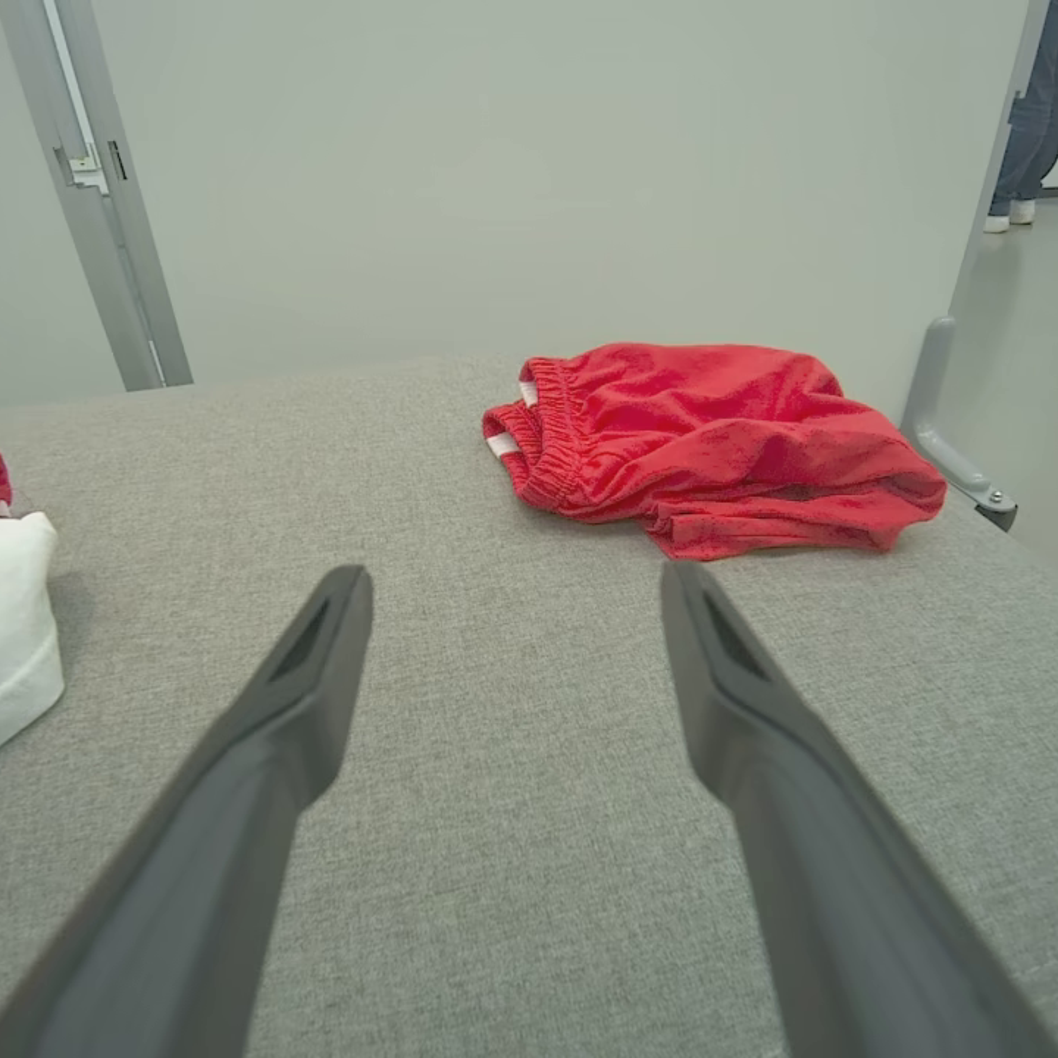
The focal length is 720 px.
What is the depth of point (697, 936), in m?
0.190
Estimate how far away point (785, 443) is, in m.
0.301
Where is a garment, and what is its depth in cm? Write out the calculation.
Pixel: (707, 438)
Edges: (491, 449), (917, 455)
Size in the image = sqrt((917 - 491)**2 + (455 - 449)**2) = 426 px
Physical size ~ 19.3 cm
Distance = focal length * physical size / size in the image = 720 * 19.3 / 426 = 32.6 cm
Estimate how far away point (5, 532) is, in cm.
24.9
